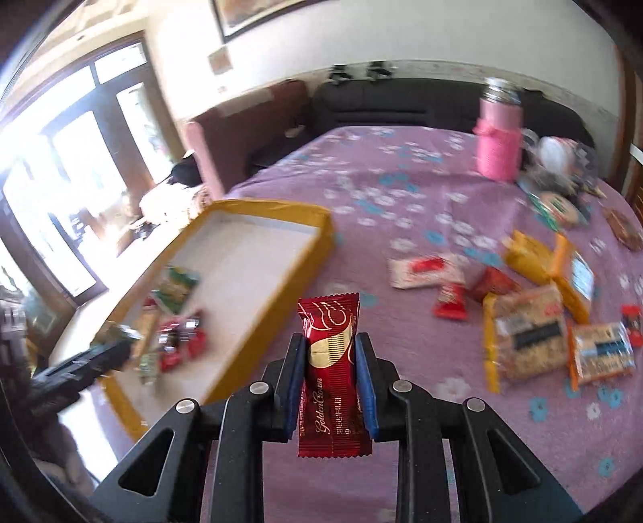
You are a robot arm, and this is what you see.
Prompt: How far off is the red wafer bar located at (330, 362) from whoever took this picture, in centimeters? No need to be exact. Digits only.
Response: 11

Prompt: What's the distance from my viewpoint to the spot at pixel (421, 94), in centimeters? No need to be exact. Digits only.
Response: 103

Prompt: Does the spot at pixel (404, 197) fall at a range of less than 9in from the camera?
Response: No.

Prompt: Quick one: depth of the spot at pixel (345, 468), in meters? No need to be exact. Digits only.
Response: 0.14

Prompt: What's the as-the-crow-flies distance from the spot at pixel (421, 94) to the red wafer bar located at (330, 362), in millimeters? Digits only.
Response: 1498

